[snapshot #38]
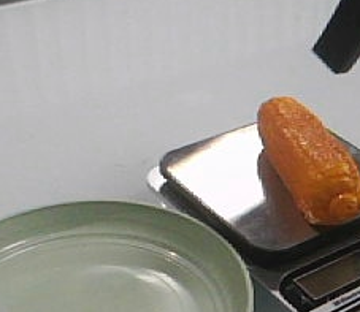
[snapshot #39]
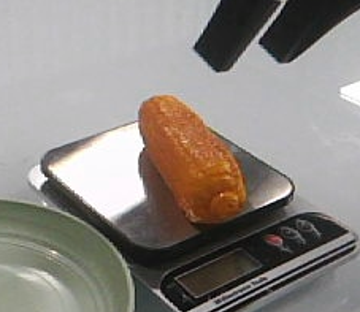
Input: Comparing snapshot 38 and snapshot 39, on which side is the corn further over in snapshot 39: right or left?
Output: left
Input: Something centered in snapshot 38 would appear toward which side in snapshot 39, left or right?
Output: left
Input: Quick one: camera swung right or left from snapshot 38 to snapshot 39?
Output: right
